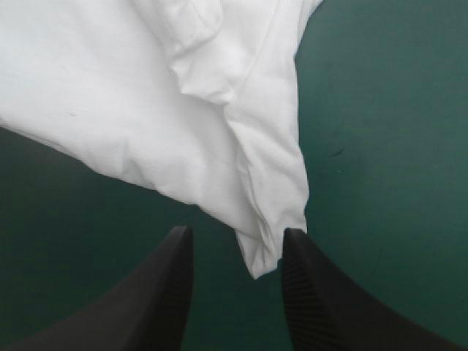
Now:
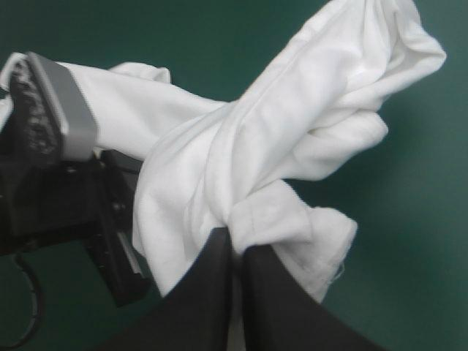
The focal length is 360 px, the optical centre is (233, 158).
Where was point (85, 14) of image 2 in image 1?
out of view
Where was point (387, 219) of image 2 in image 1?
out of view
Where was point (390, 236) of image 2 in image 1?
out of view
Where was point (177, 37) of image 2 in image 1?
out of view
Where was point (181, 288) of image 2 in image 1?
on the gripper
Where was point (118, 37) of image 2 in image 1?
out of view
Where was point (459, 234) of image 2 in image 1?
out of view
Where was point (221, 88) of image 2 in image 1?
out of view
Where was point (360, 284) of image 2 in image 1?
out of view
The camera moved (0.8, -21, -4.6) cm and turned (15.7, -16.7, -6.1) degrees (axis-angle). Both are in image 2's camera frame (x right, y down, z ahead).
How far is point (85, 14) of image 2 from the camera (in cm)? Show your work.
Match in image 1: out of view, so can't triangulate
Depth ≈ 41.0 cm
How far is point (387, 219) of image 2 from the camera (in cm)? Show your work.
Match in image 1: out of view, so can't triangulate
Depth ≈ 25.7 cm
